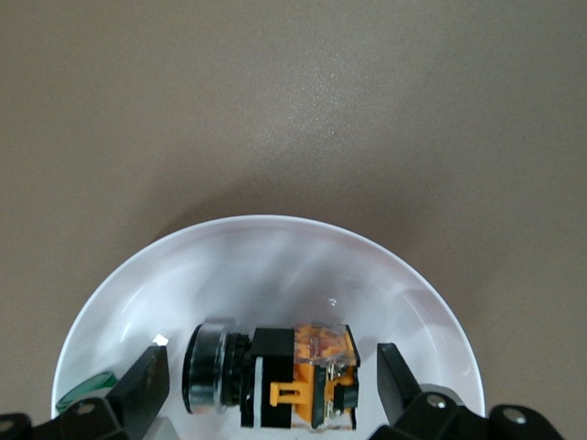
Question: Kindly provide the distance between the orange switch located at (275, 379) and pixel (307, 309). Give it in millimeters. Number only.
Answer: 40

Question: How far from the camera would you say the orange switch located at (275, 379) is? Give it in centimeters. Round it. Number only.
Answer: 13

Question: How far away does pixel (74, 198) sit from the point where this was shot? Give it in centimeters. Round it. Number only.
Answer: 17

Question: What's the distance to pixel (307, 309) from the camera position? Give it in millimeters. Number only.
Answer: 167

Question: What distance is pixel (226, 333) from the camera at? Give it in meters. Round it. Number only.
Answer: 0.15

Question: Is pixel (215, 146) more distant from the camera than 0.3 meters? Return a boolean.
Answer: false

